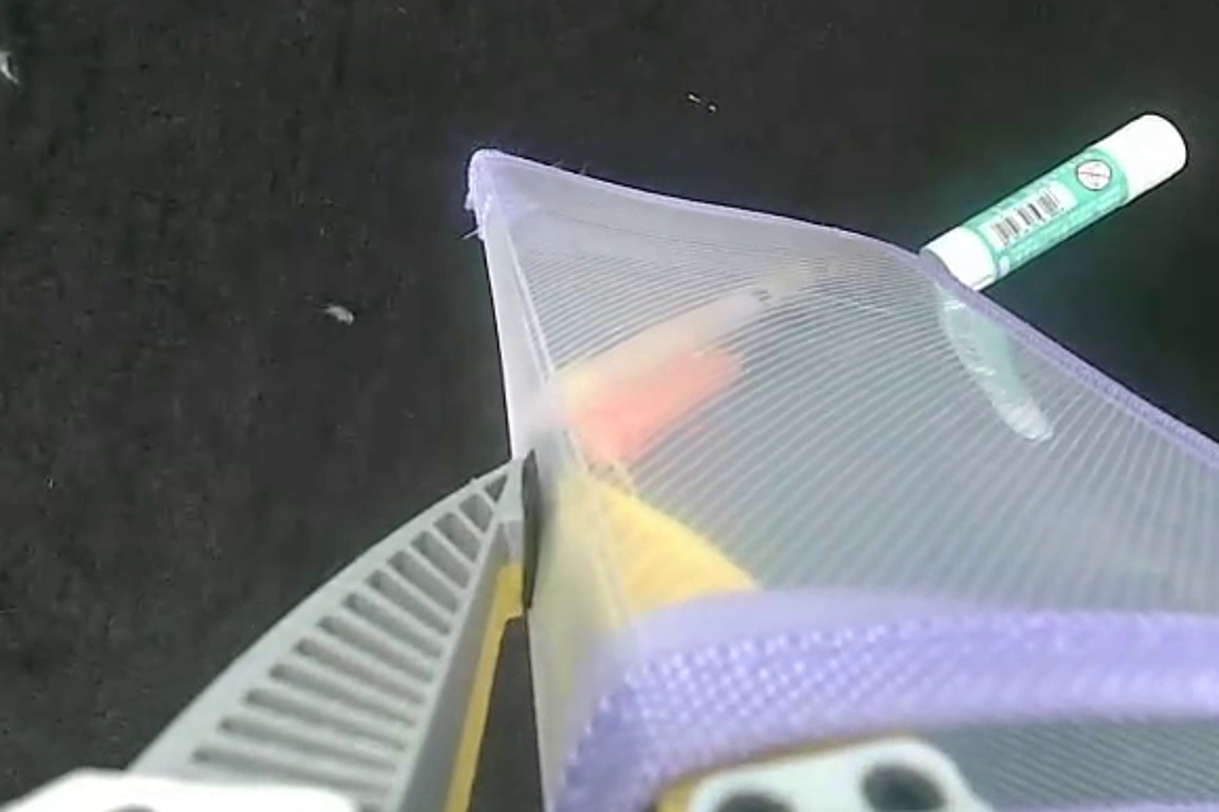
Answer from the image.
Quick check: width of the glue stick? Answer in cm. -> Close to 2.0 centimeters.
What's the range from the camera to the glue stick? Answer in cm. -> Its depth is about 29.2 centimeters.
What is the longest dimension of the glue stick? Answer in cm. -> I make the glue stick about 8.4 centimeters.
